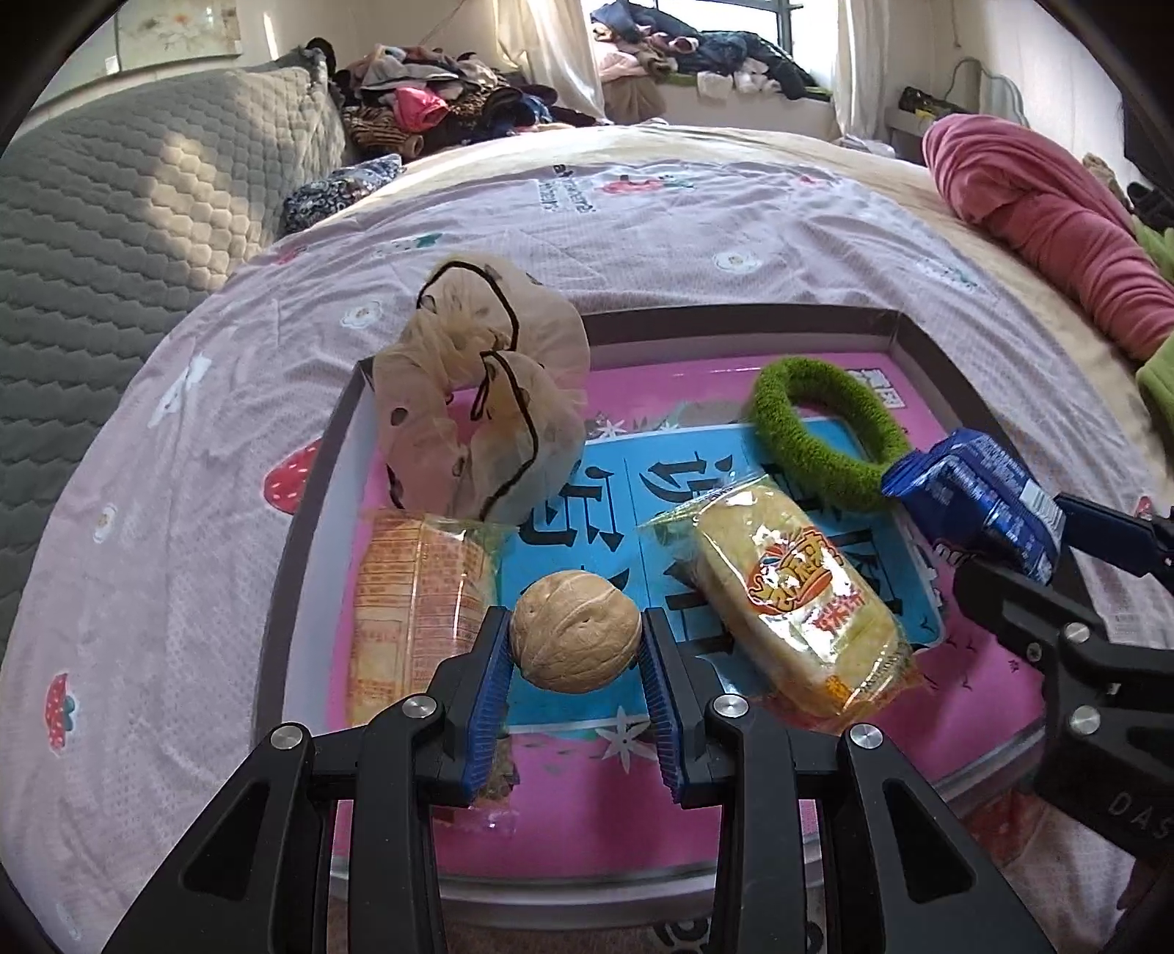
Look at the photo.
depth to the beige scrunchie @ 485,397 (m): 0.157
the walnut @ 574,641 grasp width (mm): 33
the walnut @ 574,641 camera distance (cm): 10.1
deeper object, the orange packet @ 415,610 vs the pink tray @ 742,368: pink tray
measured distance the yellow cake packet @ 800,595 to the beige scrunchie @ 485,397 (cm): 12.2
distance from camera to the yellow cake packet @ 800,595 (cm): 11.4
